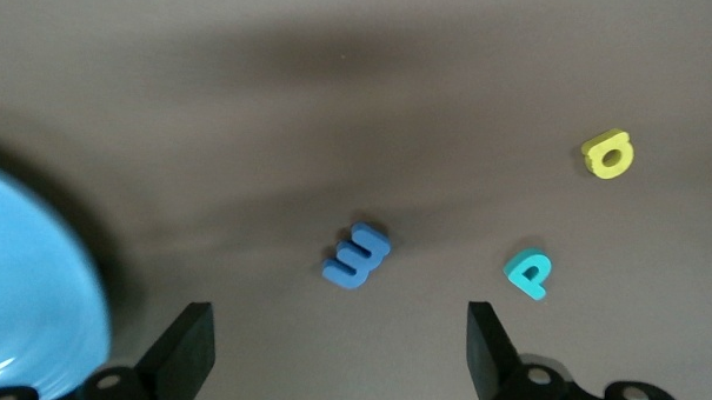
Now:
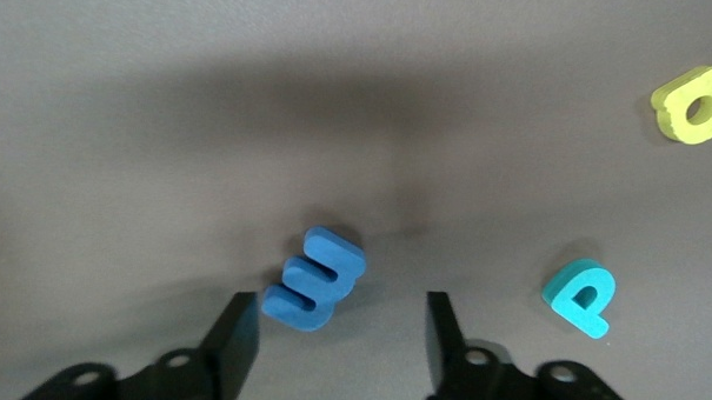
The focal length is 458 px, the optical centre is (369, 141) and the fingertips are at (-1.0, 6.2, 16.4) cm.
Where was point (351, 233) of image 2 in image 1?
[381, 227]
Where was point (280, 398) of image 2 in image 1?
[328, 331]
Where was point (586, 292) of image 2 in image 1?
[532, 270]
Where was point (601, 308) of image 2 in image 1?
[541, 281]
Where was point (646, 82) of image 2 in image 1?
[579, 137]
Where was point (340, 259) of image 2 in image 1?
[374, 244]
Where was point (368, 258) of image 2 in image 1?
[391, 243]
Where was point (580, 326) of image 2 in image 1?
[527, 291]
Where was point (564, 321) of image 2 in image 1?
[516, 288]
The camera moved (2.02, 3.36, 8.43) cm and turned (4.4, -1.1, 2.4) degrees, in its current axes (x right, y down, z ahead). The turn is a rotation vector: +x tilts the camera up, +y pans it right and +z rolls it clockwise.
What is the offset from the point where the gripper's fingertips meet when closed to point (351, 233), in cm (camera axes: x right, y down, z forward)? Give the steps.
Same point in image 1: (381, 227)
Lens distortion: small
With the camera's turn undone = (381, 227) rotated by (-4.4, 1.1, -2.4) degrees = (394, 263)
Disparity in x = 394 - 351 = 43 px
Pixels from centre = 394 - 369 = 25 px
Depth = (focal length * move right - pixels from centre * move ahead) / disparity = (458 * 2.02 - 25 * 8.43) / 43 = (925.16 - 210.75) / 43 = 714.41 / 43 = 16.6 cm
Right of the camera = (x - centre x) * depth / focal length = (351 - 369) * 16.6 / 458 = -0.7 cm
Down from the camera = (y - centre y) * depth / focal length = (233 - 141) * 16.6 / 458 = 3.3 cm
Offset = (right, down, depth) - fingertips = (-0.7, 3.3, 16.6) - (-1.0, 6.2, 16.4) = (0.3, -2.9, 0.2) cm
If I closed now, would that point be between the fingertips? no
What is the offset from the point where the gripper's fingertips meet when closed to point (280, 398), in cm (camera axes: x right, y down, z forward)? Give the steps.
Same point in image 1: (328, 331)
Lens distortion: small
With the camera's turn undone = (328, 331) rotated by (-4.4, 1.1, -2.4) degrees = (345, 375)
Disparity in x = 345 - 280 = 65 px
Pixels from centre = 345 - 369 = -24 px
Depth = (focal length * move right - pixels from centre * move ahead) / disparity = (458 * 2.02 - (-24) * 8.43) / 65 = (925.16 - (-202.32)) / 65 = 1127.48 / 65 = 17.3 cm
Right of the camera = (x - centre x) * depth / focal length = (280 - 369) * 17.3 / 458 = -3.4 cm
Down from the camera = (y - centre y) * depth / focal length = (398 - 141) * 17.3 / 458 = 9.7 cm
Offset = (right, down, depth) - fingertips = (-3.4, 9.7, 17.3) - (-1.0, 6.2, 16.4) = (-2.4, 3.5, 0.9) cm
If I closed now, would that point be between the fingertips? no
